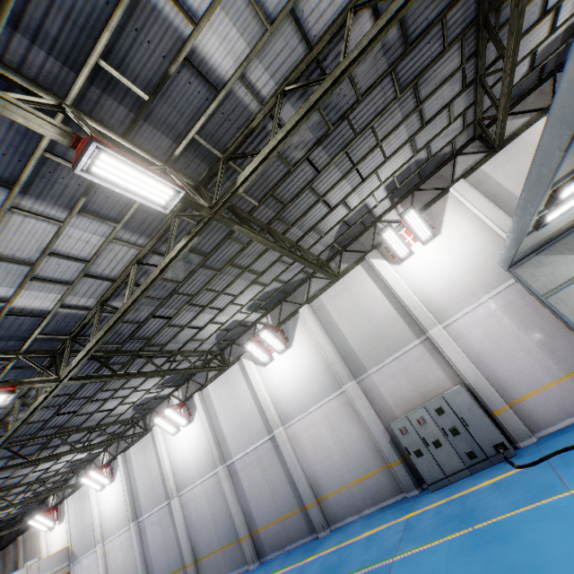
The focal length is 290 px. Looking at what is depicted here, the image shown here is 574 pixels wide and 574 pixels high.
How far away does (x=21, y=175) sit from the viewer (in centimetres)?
523

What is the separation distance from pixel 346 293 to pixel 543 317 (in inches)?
258

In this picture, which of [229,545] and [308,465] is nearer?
[308,465]

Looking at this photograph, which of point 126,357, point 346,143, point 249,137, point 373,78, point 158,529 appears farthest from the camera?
point 158,529

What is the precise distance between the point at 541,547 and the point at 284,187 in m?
9.19

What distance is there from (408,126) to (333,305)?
7217 millimetres

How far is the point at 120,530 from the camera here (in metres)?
17.5

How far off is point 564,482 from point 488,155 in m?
10.2

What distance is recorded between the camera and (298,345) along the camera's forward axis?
13.4 m

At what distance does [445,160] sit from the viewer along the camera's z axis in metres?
11.4

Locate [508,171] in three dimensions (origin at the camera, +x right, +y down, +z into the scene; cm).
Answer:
(789, -410, 1020)

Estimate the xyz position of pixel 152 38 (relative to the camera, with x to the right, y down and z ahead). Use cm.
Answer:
(-218, -404, 466)

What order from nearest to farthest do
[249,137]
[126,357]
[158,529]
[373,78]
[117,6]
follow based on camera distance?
[117,6]
[249,137]
[373,78]
[126,357]
[158,529]

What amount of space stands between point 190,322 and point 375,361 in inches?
304

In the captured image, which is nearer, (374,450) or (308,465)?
(374,450)

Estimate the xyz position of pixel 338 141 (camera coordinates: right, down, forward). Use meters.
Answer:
(1.46, -4.13, 8.14)

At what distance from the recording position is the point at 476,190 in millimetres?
10477

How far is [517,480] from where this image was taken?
275 inches

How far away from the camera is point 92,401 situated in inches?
530

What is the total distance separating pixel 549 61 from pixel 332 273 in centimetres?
1022

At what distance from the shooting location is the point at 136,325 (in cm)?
1052

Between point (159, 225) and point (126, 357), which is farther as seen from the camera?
point (126, 357)

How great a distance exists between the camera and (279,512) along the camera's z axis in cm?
1241
